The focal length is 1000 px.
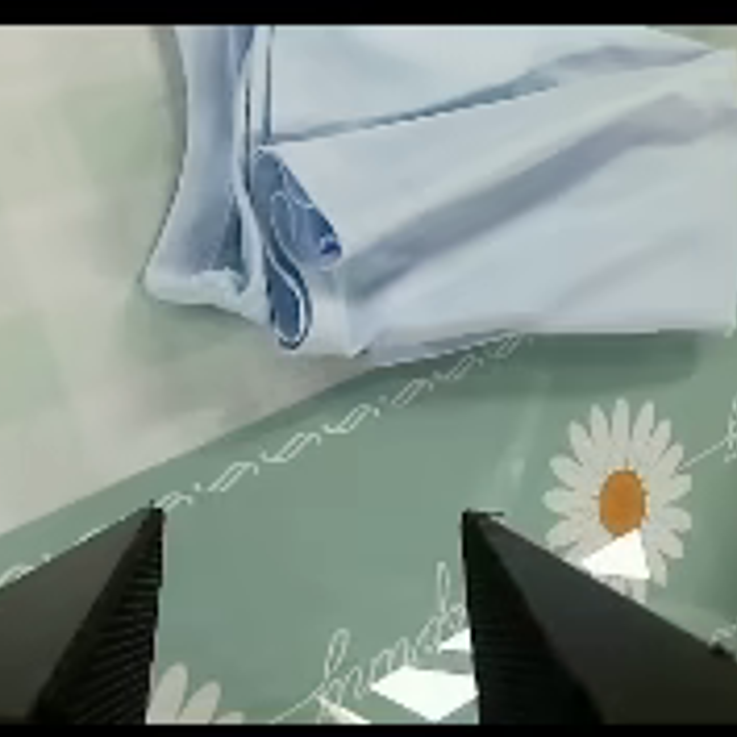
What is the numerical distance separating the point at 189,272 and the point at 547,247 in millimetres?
192

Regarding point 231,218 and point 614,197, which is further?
point 614,197

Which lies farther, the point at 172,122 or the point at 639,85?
the point at 639,85

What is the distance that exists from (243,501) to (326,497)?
1.70 inches

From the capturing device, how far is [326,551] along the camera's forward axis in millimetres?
464

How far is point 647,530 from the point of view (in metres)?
0.58

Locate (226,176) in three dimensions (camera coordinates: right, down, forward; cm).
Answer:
(-6.2, -8.3, 43.5)

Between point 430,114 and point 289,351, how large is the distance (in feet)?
0.47

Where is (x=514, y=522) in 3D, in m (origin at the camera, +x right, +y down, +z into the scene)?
(0.076, 0.081, 0.527)

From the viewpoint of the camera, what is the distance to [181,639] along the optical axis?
423 millimetres

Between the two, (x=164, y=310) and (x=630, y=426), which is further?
(x=630, y=426)

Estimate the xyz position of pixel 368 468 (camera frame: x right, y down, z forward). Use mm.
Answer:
(0, 48, 476)

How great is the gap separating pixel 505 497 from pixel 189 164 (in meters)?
0.23

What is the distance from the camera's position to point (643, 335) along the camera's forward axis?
0.58m

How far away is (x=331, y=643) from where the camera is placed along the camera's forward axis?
465 millimetres

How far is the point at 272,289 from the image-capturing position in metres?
0.44

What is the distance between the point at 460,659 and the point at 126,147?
29.6 cm

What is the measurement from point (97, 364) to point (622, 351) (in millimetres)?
304

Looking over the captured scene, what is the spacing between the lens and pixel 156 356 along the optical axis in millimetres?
418

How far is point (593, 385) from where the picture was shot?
558mm

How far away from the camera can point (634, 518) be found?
57.8 cm
